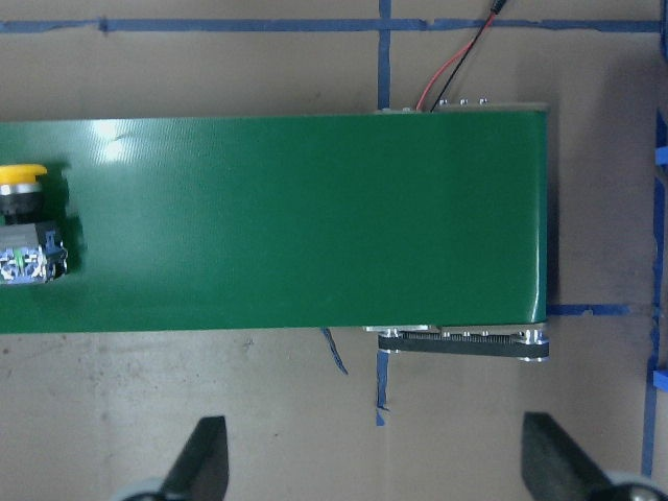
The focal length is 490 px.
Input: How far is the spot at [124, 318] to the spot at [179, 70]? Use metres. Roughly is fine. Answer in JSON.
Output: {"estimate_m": 0.21}
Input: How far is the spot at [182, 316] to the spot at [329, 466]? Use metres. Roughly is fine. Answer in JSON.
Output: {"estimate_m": 0.20}
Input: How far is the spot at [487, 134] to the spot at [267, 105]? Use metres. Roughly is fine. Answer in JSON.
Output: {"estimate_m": 0.18}
